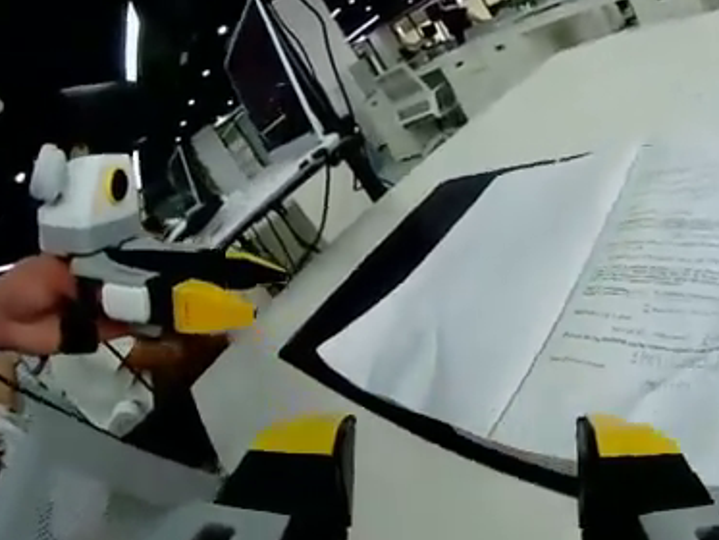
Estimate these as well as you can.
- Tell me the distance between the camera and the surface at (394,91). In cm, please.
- Depth: 322.1 cm.
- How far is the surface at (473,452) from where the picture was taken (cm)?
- About 19.1 cm.
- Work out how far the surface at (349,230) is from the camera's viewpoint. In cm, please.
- The depth is 62.3 cm.
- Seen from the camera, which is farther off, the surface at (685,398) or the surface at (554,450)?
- That would be the surface at (554,450).
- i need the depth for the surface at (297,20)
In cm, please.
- Looks like 412.4 cm.
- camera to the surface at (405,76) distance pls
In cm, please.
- The camera is 303.1 cm from the surface at (405,76).
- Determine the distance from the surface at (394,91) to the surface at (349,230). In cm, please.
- I get 298.3 cm.
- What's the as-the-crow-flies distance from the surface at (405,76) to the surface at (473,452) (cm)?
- 330.0 cm or so.
